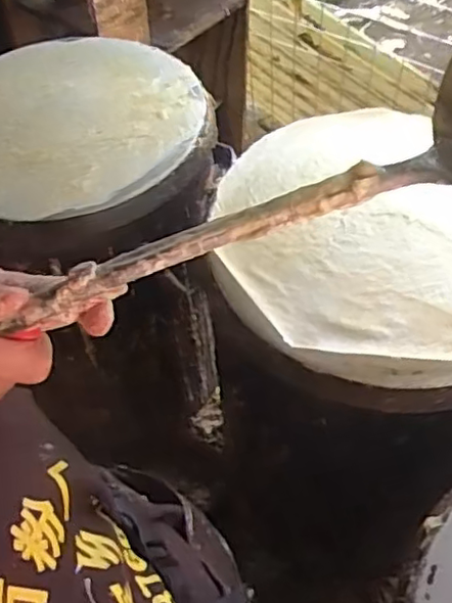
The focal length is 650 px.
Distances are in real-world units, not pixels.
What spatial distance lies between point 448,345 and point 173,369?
0.535 meters

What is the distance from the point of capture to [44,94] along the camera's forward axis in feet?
2.777

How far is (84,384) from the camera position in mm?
1012

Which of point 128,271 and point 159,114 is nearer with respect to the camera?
point 128,271

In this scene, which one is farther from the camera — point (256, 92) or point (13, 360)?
point (256, 92)

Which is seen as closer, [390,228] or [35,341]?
[35,341]

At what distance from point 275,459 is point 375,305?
28.1cm

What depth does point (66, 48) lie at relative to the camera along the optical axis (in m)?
0.921

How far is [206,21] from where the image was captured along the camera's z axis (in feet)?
4.343

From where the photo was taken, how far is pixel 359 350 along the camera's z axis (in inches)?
24.05

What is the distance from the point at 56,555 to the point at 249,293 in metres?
0.365

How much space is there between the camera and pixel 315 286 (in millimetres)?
653

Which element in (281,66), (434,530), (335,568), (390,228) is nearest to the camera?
(434,530)

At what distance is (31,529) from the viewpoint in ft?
1.030

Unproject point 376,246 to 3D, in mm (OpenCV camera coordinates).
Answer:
(155, -58, 674)

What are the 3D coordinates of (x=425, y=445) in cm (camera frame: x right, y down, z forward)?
(19.8, 14.2, 66.8)

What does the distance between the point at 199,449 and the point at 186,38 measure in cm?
81.4

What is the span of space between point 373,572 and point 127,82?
0.790 meters

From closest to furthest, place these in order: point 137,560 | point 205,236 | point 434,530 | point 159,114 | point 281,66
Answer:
point 205,236 < point 137,560 < point 434,530 < point 159,114 < point 281,66

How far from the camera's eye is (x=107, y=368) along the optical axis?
98.2cm

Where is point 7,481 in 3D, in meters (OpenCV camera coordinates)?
(-0.108, 0.089, 0.322)

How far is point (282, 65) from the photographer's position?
1.638 metres

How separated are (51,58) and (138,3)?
273 mm
